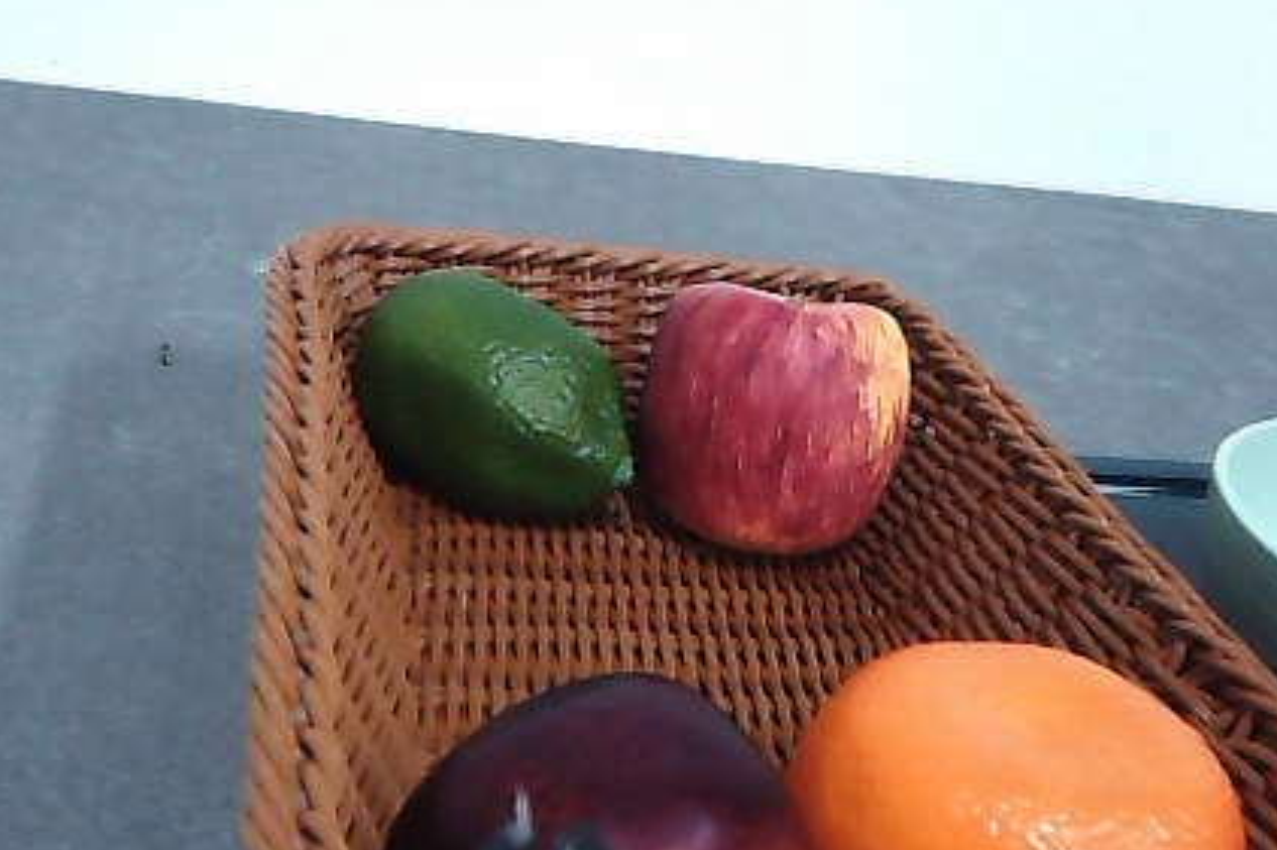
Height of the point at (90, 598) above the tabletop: 0.0 cm
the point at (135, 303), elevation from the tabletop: 0.0 cm
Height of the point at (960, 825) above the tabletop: 6.4 cm
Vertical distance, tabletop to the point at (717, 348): 7.2 cm
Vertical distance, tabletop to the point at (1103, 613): 5.2 cm
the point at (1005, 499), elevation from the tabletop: 5.2 cm
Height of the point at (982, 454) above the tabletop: 5.4 cm
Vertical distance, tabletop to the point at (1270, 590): 5.1 cm
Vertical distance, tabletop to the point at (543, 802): 6.8 cm
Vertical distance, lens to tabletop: 20.9 cm
